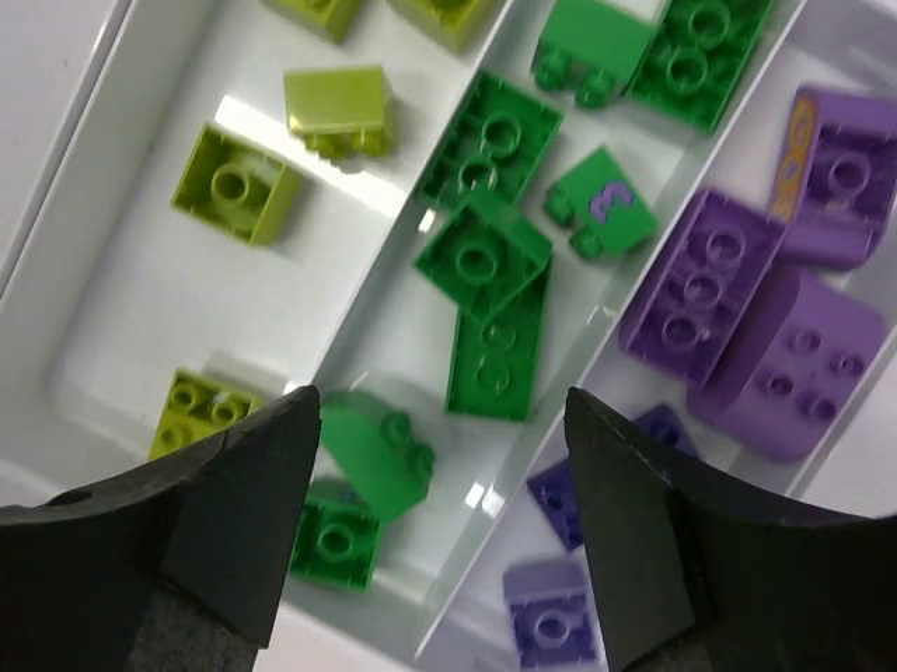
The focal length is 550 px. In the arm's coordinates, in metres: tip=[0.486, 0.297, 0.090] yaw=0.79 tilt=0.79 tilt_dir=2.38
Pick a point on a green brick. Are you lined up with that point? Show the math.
Green brick: pixel (593, 202)
Going straight down, the gripper lands at: (450, 368)
Gap right in the picture: about 0.048 m
Gap up in the picture: about 0.058 m
Picture right, in the arm's axes = (cos(yaw), sin(yaw)) = (cos(0.79), sin(0.79)) = (0.704, 0.710)
Picture up, in the arm's axes = (-sin(yaw), cos(yaw)) = (-0.710, 0.704)
Move = gap right * picture right + gap up * picture up = 0.048 * (0.704, 0.710) + 0.058 * (-0.710, 0.704) = (-0.007, 0.075) m
Goal = tip + move = (0.486, 0.297) + (-0.007, 0.075) = (0.479, 0.372) m
Length of the move = sqrt((-0.007)^2 + 0.075^2) = 0.075 m
Lined up (within 0.02 m)? 0.075 >= 0.02, so no
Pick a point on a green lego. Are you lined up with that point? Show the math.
Green lego: pixel (496, 139)
Going straight down, the gripper lands at: (450, 368)
Gap right in the picture: about 0.017 m
Gap up in the picture: about 0.081 m
Picture right, in the arm's axes = (cos(yaw), sin(yaw)) = (cos(0.79), sin(0.79)) = (0.704, 0.710)
Picture up, in the arm's axes = (-sin(yaw), cos(yaw)) = (-0.710, 0.704)
Move = gap right * picture right + gap up * picture up = 0.017 * (0.704, 0.710) + 0.081 * (-0.710, 0.704) = (-0.046, 0.069) m
Goal = tip + move = (0.486, 0.297) + (-0.046, 0.069) = (0.440, 0.366) m
Length of the move = sqrt((-0.046)^2 + 0.069^2) = 0.083 m
Lined up (within 0.02 m)? 0.083 >= 0.02, so no
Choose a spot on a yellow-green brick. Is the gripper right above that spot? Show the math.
Yellow-green brick: pixel (341, 111)
Going straight down, the gripper lands at: (450, 368)
Gap right in the picture: about -0.033 m
Gap up in the picture: about 0.087 m
Picture right, in the arm's axes = (cos(yaw), sin(yaw)) = (cos(0.79), sin(0.79)) = (0.704, 0.710)
Picture up, in the arm's axes = (-sin(yaw), cos(yaw)) = (-0.710, 0.704)
Move = gap right * picture right + gap up * picture up = -0.033 * (0.704, 0.710) + 0.087 * (-0.710, 0.704) = (-0.085, 0.038) m
Goal = tip + move = (0.486, 0.297) + (-0.085, 0.038) = (0.401, 0.335) m
Length of the move = sqrt((-0.085)^2 + 0.038^2) = 0.093 m
Lined up (within 0.02 m)? 0.093 >= 0.02, so no
